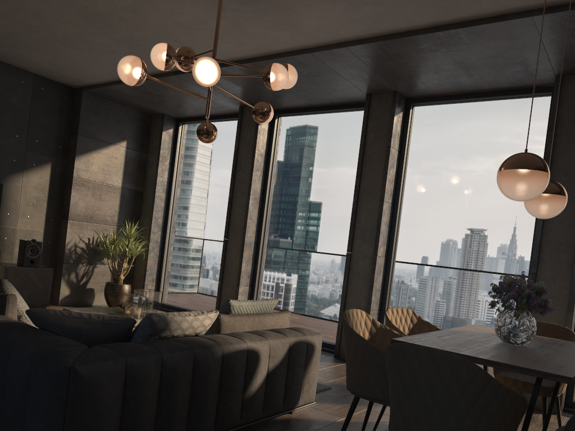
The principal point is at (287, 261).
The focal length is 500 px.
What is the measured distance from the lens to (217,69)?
3272mm

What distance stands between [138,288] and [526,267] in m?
5.54

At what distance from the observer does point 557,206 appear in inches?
115

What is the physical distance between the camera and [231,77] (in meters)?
5.60

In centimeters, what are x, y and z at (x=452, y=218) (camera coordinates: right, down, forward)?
(175, -45, 525)

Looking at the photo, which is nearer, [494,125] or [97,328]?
[97,328]

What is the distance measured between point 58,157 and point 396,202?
183 inches

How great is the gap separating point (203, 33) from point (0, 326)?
3.34 m

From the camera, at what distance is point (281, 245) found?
21.5ft

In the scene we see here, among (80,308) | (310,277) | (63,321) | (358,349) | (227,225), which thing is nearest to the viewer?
(63,321)

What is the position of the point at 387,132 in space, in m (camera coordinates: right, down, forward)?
(1.10, -1.41, 5.45)

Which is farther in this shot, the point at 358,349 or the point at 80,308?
the point at 80,308

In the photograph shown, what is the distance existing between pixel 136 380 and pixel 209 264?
5095mm

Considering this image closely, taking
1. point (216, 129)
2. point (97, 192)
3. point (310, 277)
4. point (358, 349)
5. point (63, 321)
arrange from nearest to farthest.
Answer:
1. point (63, 321)
2. point (358, 349)
3. point (216, 129)
4. point (310, 277)
5. point (97, 192)

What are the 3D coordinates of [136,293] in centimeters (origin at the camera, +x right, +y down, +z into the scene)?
(-149, 33, 491)

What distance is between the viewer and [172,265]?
7.75 meters

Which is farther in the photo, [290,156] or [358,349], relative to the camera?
[290,156]

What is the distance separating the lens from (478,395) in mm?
1772

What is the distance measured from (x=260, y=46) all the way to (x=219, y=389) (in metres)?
3.45

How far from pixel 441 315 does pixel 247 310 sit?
8.88 ft

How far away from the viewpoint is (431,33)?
399cm

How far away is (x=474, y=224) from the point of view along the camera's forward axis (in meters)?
5.11

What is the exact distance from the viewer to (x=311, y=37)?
444 centimetres
